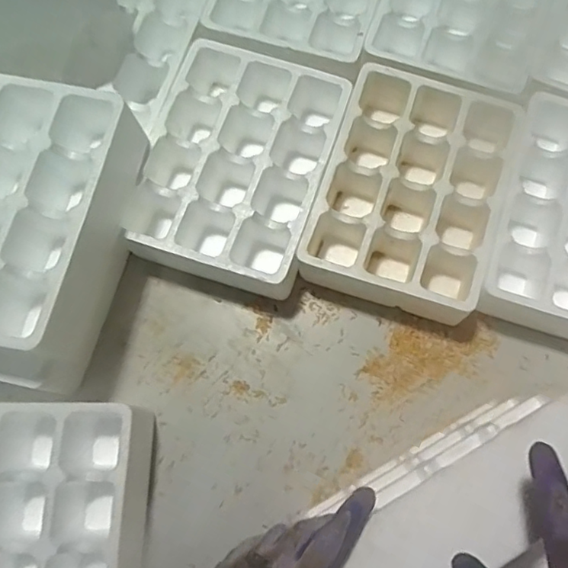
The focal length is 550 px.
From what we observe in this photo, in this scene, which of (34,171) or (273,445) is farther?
(273,445)

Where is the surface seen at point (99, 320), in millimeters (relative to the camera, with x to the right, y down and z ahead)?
(-189, 38, 603)

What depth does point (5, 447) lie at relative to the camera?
0.561 meters

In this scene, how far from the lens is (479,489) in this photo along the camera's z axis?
363 millimetres

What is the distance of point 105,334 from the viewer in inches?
24.20

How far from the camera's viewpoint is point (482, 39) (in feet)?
2.000

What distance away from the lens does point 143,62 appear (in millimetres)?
636

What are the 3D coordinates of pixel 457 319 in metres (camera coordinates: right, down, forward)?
(0.186, 0.038, 0.576)

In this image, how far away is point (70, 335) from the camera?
0.557 metres

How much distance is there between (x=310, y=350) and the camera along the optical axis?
23.36 inches

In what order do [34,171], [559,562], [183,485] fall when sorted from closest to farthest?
1. [559,562]
2. [34,171]
3. [183,485]

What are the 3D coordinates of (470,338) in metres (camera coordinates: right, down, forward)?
(0.203, 0.059, 0.584)

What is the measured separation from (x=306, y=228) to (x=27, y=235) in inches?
9.77

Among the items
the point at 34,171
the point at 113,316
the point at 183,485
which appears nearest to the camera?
the point at 34,171

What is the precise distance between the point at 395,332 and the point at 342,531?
0.276 meters

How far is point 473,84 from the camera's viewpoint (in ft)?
1.970

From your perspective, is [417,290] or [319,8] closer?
[417,290]

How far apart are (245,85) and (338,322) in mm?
285

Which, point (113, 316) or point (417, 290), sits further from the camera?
point (113, 316)

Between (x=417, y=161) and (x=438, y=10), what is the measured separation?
0.174m

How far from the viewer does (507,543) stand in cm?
35.5

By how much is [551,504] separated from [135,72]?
0.584m

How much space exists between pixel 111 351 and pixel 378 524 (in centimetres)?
35.6
